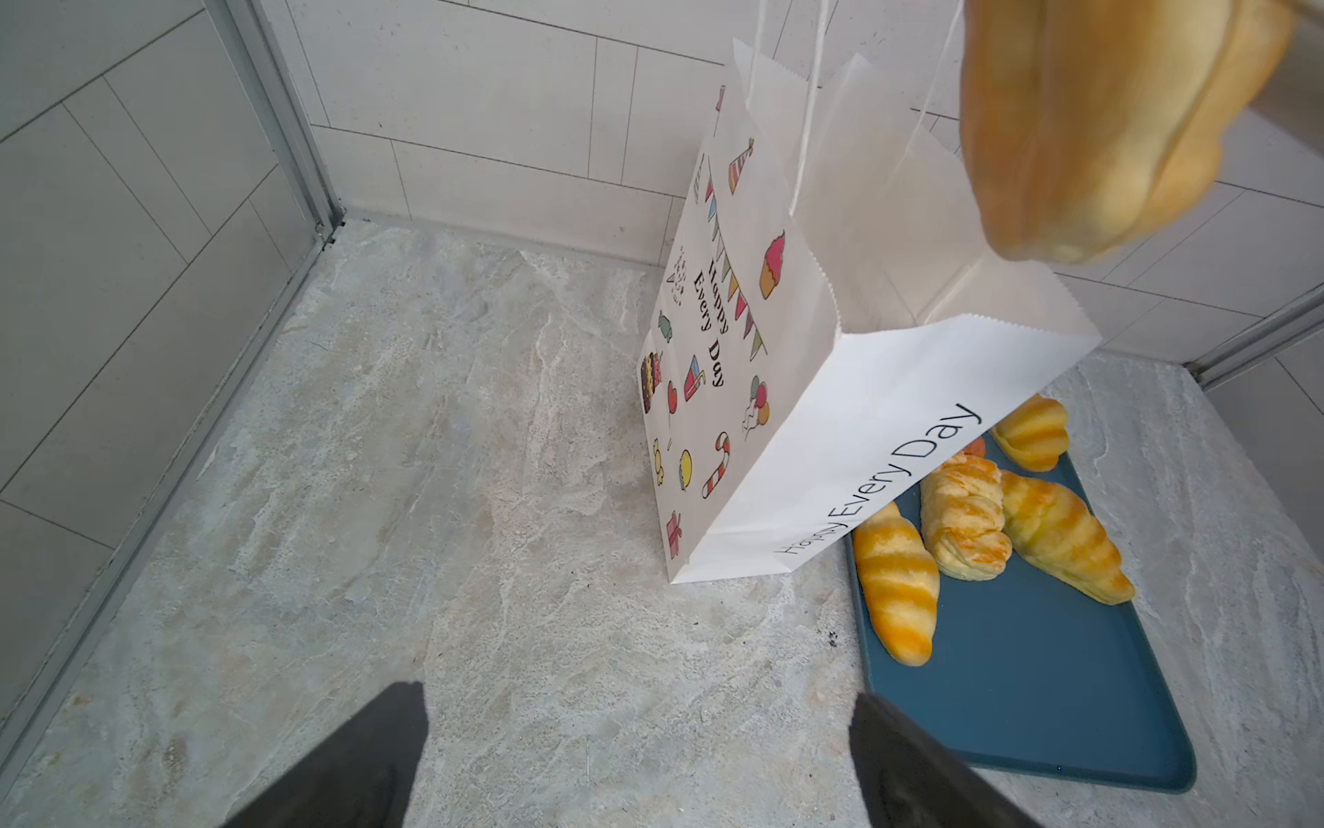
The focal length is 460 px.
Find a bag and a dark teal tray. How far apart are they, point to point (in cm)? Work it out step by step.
Bag: at (848, 340), depth ≈ 16.0 cm
Dark teal tray: at (1041, 694), depth ≈ 38.1 cm
Offset in the image plane ≈ 34.6 cm
Depth offset = 38.1 - 16.0 = 22.1 cm
Straight-line distance = √(offset in the image plane² + depth offset²) = √(34.6² + 22.1²) = 41.1 cm
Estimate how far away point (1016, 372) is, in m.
0.182
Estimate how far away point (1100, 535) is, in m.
0.421
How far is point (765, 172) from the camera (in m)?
0.210
